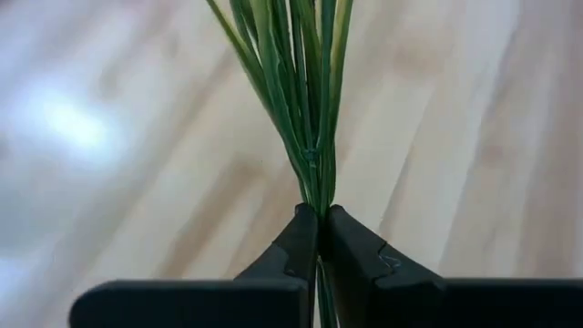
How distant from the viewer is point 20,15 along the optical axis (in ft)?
1.11

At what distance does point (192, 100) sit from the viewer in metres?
0.27

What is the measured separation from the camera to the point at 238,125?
0.846ft

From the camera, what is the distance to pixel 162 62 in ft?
0.97

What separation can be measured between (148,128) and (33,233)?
0.392 ft

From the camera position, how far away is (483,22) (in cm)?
28.8

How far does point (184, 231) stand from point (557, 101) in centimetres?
32.3

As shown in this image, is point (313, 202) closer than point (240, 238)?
Yes

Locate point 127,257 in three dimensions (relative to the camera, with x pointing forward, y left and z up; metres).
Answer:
(0.217, 0.124, -0.067)

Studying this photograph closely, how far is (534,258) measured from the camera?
7.77 inches

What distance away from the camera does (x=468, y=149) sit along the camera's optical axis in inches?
9.19

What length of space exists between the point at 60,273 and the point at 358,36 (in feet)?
1.06

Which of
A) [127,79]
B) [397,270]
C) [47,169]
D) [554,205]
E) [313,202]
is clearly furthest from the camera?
[127,79]

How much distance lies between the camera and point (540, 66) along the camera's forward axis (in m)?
0.26

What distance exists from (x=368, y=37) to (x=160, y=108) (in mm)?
211

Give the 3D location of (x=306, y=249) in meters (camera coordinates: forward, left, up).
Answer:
(0.071, -0.003, -0.020)

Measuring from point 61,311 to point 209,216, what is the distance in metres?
0.12

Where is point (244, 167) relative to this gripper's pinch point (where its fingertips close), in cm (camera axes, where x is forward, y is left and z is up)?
(13.1, 5.0, 1.9)

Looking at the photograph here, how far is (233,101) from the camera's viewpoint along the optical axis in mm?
268

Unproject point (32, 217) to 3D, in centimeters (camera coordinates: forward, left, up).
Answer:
(23.5, 21.1, -4.1)

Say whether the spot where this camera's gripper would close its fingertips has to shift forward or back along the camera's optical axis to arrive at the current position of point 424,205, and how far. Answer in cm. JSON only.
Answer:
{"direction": "forward", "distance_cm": 10.8}

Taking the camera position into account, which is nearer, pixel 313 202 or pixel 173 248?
pixel 313 202

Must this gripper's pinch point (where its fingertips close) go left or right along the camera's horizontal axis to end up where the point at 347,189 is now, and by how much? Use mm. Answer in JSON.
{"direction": "right", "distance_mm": 31}

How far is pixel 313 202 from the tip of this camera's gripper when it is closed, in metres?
0.007

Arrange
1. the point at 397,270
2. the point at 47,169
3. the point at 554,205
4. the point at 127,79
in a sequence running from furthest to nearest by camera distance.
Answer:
the point at 127,79 → the point at 47,169 → the point at 554,205 → the point at 397,270

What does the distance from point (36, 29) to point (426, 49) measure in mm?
419

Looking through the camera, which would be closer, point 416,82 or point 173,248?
point 173,248
